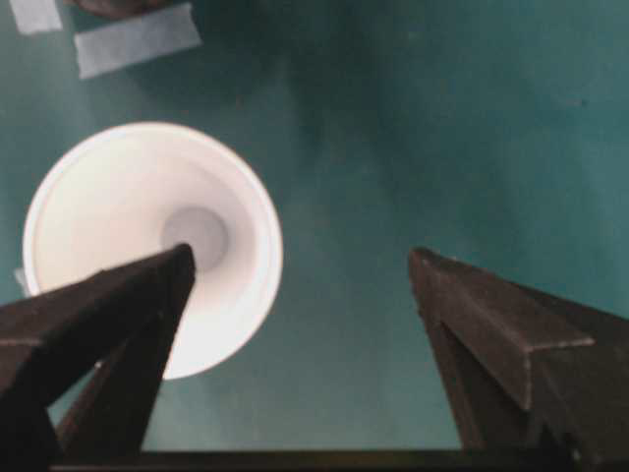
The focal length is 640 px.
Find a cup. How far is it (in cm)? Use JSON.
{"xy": [147, 237], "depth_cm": 26.8}
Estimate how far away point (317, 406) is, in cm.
28.2
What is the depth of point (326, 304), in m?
0.28
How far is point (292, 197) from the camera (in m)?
0.28
